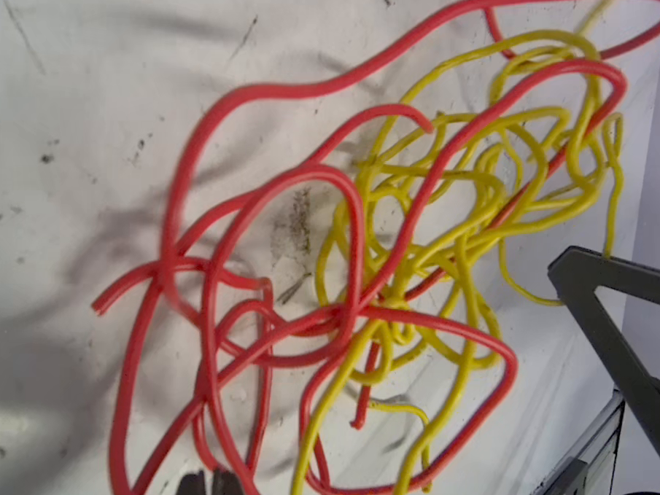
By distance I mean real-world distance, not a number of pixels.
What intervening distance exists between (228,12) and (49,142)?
5.2 centimetres

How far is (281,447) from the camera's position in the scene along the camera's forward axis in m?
0.152

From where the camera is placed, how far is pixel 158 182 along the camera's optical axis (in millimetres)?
101

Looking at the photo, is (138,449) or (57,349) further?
(138,449)

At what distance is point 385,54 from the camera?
15.9 cm

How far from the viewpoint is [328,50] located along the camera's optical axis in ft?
0.469

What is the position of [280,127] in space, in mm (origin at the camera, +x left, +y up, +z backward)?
(14, 30, -131)

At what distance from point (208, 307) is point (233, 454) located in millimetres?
31

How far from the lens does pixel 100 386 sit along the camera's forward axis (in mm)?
97

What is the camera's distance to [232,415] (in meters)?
0.133

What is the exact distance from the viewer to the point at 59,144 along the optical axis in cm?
8.1

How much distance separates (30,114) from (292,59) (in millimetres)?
73

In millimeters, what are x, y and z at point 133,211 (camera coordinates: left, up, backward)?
(41, 7, -97)

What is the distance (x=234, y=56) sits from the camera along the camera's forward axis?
0.114m

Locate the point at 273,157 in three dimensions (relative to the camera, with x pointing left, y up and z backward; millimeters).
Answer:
(16, 23, -131)

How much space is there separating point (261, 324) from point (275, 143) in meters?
0.046

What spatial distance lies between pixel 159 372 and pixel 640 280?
0.198 m

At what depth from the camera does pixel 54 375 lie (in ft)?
0.288

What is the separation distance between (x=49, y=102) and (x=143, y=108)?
0.020 metres

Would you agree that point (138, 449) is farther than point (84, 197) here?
Yes
